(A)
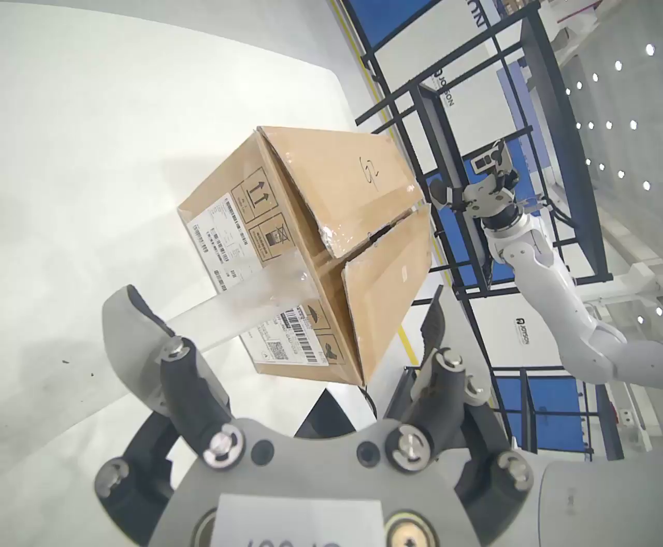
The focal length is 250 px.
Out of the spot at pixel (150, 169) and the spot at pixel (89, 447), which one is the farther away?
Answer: the spot at pixel (150, 169)
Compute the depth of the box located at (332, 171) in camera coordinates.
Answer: ~23.7 cm
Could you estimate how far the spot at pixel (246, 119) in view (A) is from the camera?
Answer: ~39.2 cm
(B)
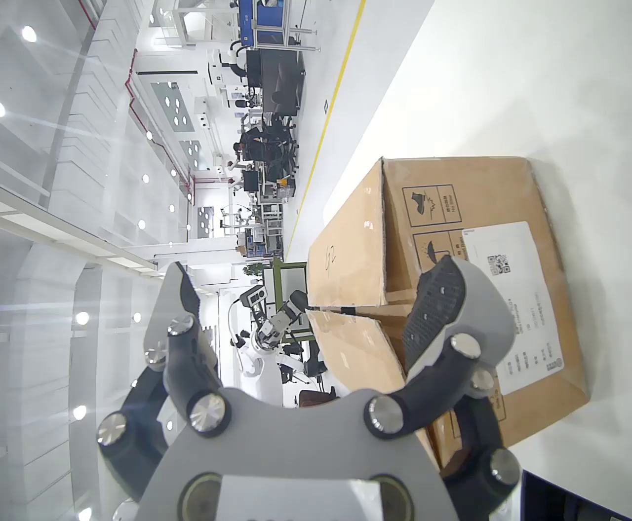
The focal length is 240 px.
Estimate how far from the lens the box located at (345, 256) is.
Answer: ~25.8 cm
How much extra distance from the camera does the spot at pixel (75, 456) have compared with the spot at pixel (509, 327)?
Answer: ~332.0 cm
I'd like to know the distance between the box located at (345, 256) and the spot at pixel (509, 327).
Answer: ~19.0 cm
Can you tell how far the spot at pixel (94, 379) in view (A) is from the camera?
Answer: ~20.4 cm
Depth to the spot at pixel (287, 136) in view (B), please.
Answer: ~419.4 cm
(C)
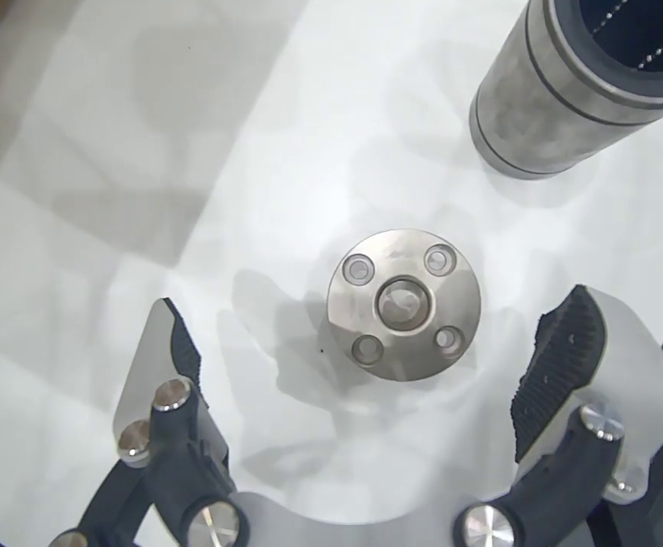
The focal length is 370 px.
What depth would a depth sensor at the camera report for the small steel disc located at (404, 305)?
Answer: ~12.8 cm
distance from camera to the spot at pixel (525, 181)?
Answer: ~14.6 cm
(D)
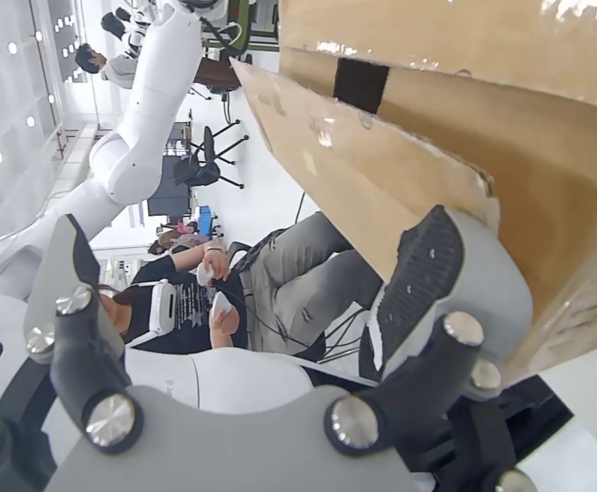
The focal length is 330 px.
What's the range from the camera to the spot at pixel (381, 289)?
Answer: ~97.9 cm
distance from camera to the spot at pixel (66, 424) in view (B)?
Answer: ~349.9 cm
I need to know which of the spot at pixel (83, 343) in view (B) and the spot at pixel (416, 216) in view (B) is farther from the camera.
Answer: the spot at pixel (83, 343) in view (B)
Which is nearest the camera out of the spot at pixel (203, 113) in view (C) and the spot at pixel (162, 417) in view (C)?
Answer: the spot at pixel (162, 417) in view (C)
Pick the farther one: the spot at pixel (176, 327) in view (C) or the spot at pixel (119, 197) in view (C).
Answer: the spot at pixel (119, 197) in view (C)
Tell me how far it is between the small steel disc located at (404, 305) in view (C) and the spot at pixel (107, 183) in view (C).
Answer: ~14.1 cm
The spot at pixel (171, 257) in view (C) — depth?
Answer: ~16.6 cm
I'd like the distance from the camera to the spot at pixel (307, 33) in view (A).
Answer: ~187.3 cm
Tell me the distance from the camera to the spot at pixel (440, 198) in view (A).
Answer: ~44.5 cm
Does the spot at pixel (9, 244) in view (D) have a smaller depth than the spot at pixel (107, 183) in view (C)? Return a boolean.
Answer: false
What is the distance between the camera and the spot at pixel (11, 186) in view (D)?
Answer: ~461.0 cm
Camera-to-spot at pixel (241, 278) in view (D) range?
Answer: ~114.7 cm
